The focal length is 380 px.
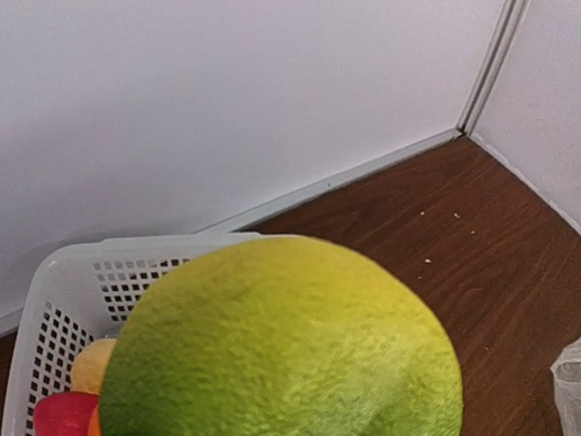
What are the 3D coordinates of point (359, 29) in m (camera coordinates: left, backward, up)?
(-0.081, -0.398, 0.218)

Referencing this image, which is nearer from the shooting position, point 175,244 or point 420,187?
point 175,244

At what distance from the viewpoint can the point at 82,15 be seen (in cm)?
22.4

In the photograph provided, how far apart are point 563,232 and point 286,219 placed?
0.486 meters

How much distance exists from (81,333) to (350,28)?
0.425 m

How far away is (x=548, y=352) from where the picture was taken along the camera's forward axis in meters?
0.389

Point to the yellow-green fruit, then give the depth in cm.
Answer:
[282, 369], 5.1 cm

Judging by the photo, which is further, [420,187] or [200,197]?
[420,187]

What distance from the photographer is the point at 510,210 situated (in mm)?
558

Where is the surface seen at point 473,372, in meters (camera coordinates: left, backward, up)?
(-0.206, -0.366, -0.170)

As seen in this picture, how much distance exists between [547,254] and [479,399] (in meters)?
0.291

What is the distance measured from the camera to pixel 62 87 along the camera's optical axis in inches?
9.86

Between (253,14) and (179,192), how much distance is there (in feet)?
0.672

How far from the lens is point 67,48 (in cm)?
23.3

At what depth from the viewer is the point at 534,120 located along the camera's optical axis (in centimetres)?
61.0

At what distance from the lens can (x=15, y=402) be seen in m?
0.198

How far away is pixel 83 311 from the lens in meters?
0.312

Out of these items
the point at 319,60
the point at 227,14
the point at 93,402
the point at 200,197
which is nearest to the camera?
the point at 93,402
